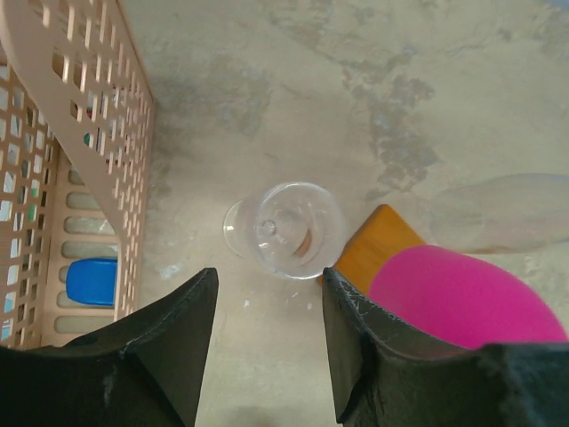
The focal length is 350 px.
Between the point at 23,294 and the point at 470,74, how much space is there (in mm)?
555

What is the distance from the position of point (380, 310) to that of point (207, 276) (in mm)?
65

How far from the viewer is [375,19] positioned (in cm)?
42.2

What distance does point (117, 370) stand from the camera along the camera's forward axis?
0.058 m

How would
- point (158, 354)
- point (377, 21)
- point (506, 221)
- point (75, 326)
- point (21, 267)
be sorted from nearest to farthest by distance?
point (158, 354), point (21, 267), point (75, 326), point (377, 21), point (506, 221)

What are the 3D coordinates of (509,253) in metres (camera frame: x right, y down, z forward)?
(0.299, 0.049, 0.463)

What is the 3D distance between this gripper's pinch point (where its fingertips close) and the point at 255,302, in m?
0.239

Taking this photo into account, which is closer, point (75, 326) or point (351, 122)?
point (75, 326)

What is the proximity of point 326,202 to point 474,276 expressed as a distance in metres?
0.090

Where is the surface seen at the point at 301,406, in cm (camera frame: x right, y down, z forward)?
(1.4, 21.3, 38.5)

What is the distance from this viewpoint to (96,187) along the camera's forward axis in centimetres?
18.7

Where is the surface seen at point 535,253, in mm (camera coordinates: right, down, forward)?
(342, 51, 474)

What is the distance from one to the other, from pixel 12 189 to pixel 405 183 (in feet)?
1.281

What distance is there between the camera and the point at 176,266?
356 mm

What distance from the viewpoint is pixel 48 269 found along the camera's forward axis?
1.051 feet

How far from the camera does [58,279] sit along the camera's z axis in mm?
323

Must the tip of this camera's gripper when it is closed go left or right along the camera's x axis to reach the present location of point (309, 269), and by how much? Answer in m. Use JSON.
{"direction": "right", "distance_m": 0.021}

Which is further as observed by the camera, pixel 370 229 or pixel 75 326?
pixel 370 229

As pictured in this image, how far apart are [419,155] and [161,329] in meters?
0.414

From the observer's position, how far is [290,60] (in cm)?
39.3

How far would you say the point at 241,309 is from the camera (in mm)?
371

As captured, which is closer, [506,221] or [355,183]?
[355,183]

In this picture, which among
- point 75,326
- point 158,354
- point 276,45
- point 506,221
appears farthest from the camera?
point 506,221

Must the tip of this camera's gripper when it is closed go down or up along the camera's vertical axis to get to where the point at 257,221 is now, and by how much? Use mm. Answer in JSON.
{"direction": "up", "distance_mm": 22}

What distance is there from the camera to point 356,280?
0.383 metres

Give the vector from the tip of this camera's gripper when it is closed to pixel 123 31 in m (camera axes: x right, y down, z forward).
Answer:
(-0.095, -0.140, 0.065)

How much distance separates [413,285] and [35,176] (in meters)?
0.305
